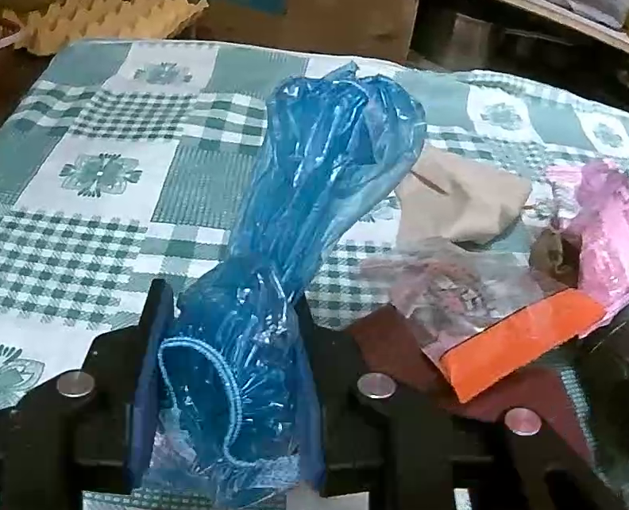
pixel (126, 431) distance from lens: 3 inches
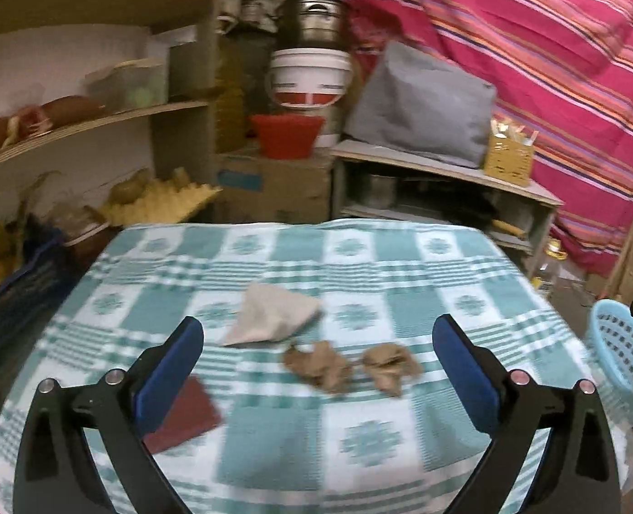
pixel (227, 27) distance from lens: 27 inches
